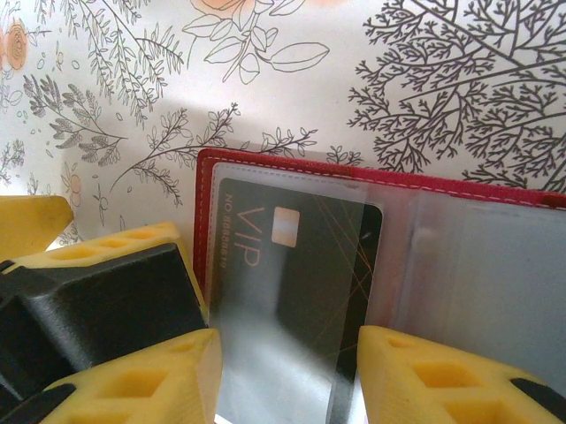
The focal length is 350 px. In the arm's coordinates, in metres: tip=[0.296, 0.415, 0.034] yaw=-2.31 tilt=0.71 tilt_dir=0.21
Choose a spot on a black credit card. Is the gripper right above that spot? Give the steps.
Black credit card: pixel (301, 256)
Where the gripper would land: (315, 326)
Error right in the picture ≈ -0.004 m
Error up in the picture ≈ 0.021 m
Picture right, in the arm's axes = (cos(yaw), sin(yaw)) = (cos(-2.31), sin(-2.31)) = (-0.674, -0.739)
Picture up, in the arm's axes = (-sin(yaw), cos(yaw)) = (0.739, -0.674)
Move = error right · picture right + error up · picture up = -0.004 · (-0.674, -0.739) + 0.021 · (0.739, -0.674) = (0.018, -0.011) m
Target = tip + move = (0.296, 0.415) + (0.018, -0.011) = (0.314, 0.404) m
Distance to move = √(0.018² + (-0.011)²) = 0.021 m
Lined up (within 0.02 m)? 0.021 ≥ 0.02, so no
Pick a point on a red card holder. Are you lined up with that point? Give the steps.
Red card holder: pixel (442, 183)
Where the gripper would land: (315, 326)
Error right in the picture ≈ 0.036 m
Error up in the picture ≈ 0.042 m
Picture right, in the arm's axes = (cos(yaw), sin(yaw)) = (cos(-2.31), sin(-2.31)) = (-0.674, -0.739)
Picture up, in the arm's axes = (-sin(yaw), cos(yaw)) = (0.739, -0.674)
Move = error right · picture right + error up · picture up = 0.036 · (-0.674, -0.739) + 0.042 · (0.739, -0.674) = (0.007, -0.055) m
Target = tip + move = (0.296, 0.415) + (0.007, -0.055) = (0.303, 0.360) m
Distance to move = √(0.007² + (-0.055)²) = 0.055 m
Lined up (within 0.02 m)? 0.055 ≥ 0.02, so no
